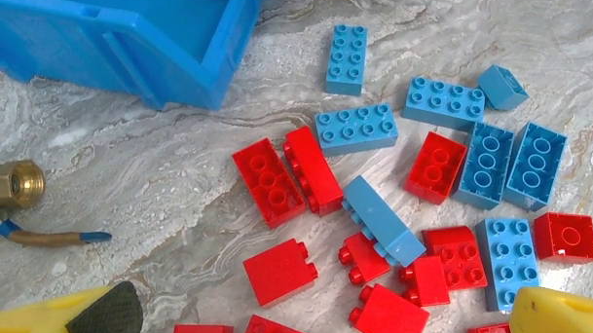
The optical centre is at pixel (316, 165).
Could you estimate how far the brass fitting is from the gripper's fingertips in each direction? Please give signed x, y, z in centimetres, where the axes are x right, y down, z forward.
(-23.5, -2.4, 20.8)
